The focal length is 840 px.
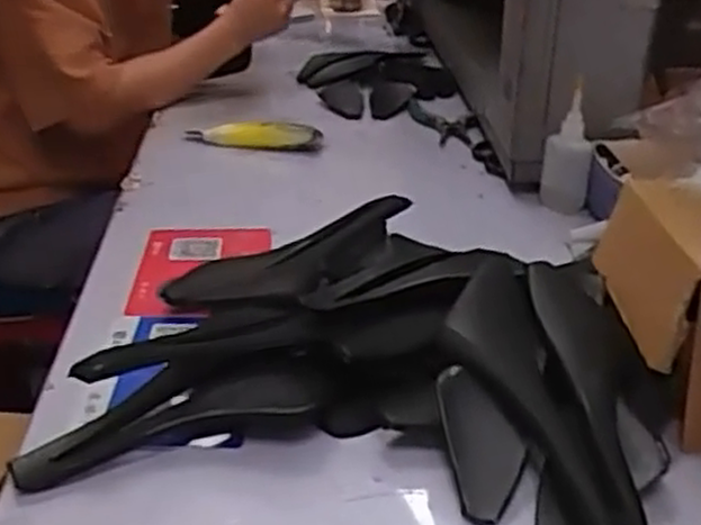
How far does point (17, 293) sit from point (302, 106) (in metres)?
0.555

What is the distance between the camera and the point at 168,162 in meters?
0.994

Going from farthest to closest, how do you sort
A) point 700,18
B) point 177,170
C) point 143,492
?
point 177,170
point 700,18
point 143,492

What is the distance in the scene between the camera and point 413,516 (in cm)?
50.5

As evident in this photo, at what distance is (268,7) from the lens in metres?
1.184

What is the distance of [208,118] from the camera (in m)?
1.134

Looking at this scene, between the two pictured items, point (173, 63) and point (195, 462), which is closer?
point (195, 462)

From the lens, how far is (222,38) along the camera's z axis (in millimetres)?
1202

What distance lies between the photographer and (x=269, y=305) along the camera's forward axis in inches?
24.88

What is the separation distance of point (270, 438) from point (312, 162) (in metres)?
0.500

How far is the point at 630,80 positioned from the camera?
2.765ft

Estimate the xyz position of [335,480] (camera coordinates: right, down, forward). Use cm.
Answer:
(-1.0, 13.7, 53.4)

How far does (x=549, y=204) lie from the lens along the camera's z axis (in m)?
0.891

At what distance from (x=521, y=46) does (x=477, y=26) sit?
0.579m

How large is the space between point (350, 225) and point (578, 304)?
221 millimetres

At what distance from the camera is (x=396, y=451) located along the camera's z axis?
55.7 centimetres

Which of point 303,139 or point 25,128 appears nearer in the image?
point 303,139

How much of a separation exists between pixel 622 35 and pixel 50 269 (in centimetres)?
91.2

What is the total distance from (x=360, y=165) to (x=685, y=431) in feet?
1.799

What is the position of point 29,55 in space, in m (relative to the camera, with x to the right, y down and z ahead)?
(-0.430, -0.277, 1.102)

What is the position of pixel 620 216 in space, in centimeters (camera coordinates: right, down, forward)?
(21.7, -3.7, 68.3)

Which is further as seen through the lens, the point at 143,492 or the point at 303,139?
the point at 303,139

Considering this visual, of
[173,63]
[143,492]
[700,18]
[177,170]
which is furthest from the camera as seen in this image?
[173,63]
